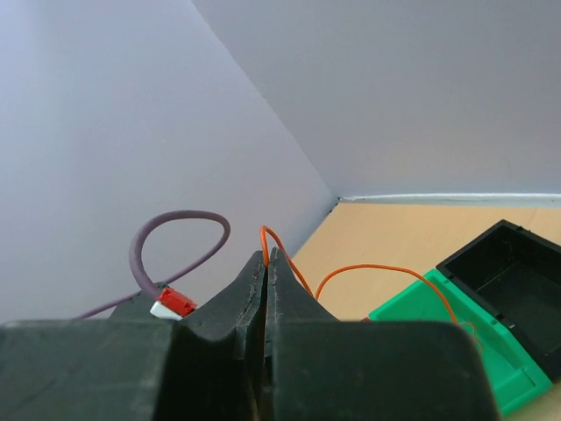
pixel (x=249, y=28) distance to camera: 74.9 cm.
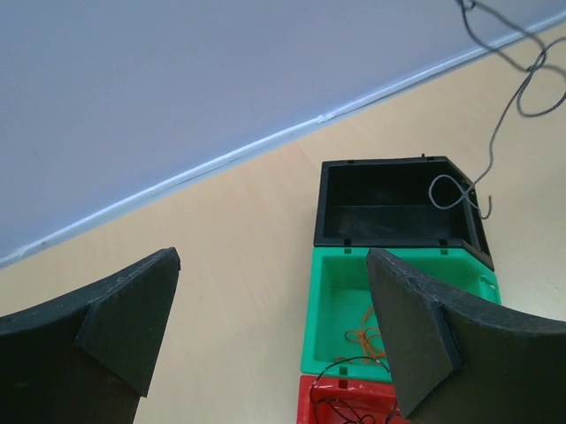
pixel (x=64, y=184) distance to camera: 50.2 cm.
